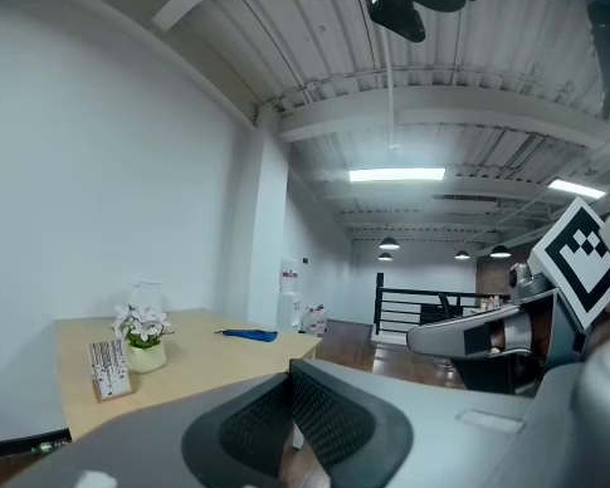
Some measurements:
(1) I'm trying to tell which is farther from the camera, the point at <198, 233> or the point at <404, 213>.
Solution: That would be the point at <404, 213>.
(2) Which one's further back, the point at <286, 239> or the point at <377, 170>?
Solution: The point at <286, 239> is further.
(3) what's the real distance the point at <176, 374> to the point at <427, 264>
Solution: Just about 19.1 ft.
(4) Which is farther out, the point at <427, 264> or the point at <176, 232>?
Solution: I'd go with the point at <427, 264>.
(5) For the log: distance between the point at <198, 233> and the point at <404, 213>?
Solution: They're about 15.8 ft apart.
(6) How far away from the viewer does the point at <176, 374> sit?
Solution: 1.3 ft from the camera.
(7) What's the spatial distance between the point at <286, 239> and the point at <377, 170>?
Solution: They're about 4.9 ft apart.
